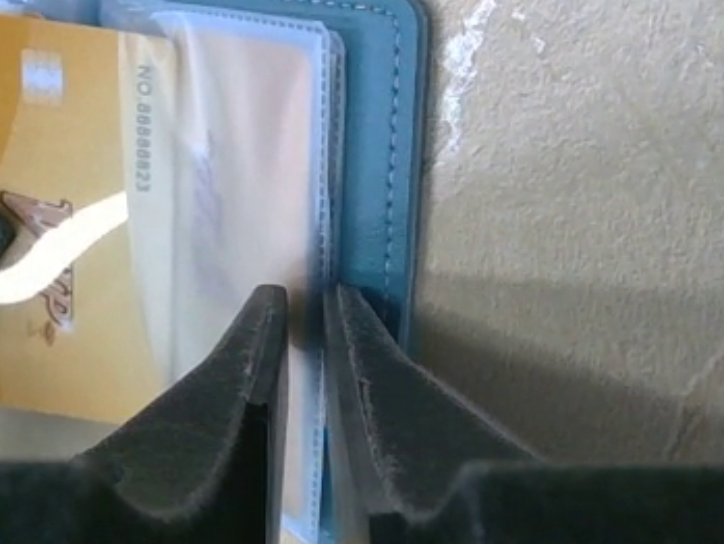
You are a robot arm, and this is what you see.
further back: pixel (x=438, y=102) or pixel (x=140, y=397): Pixel (x=140, y=397)
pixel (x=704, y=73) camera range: 105mm
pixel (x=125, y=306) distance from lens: 180mm
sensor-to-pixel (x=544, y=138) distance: 121mm
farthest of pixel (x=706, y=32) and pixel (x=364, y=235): Pixel (x=364, y=235)
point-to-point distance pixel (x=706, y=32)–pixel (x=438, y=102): 39mm
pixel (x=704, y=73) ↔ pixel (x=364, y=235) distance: 58mm
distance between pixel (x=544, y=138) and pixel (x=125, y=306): 96mm
